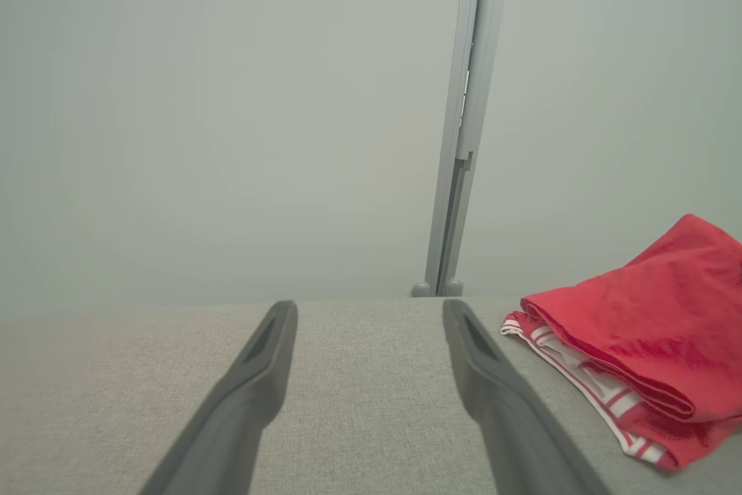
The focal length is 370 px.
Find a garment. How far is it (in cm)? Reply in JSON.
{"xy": [716, 342], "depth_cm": 26.6}
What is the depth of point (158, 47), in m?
0.493
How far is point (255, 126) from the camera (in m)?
0.565
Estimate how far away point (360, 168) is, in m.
0.625
